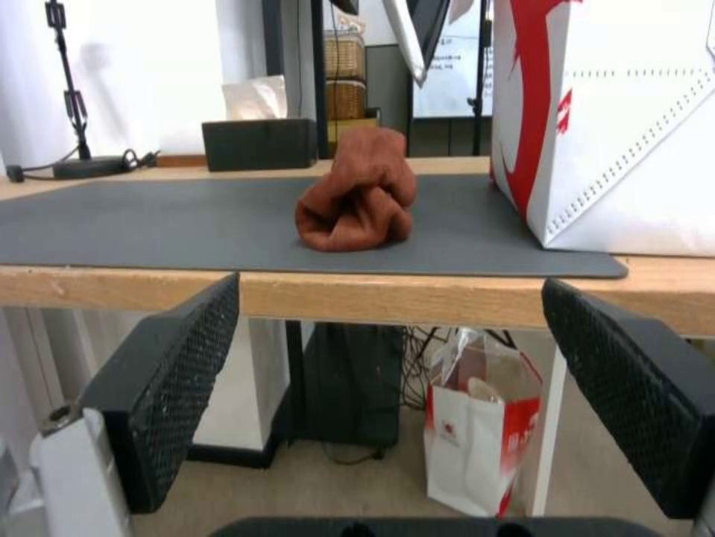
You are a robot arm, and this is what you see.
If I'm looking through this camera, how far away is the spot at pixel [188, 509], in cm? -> Somewhere near 108.5 centimeters.
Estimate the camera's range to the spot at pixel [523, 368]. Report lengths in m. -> Around 1.066 meters.
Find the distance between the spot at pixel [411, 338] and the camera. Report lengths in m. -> 1.579 meters, roughly.
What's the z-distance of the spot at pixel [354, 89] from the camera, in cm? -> Somewhere near 234.4 centimeters.
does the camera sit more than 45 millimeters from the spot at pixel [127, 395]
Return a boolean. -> true
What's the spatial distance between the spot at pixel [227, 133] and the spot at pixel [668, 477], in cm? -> Estimated: 81.5 centimeters.
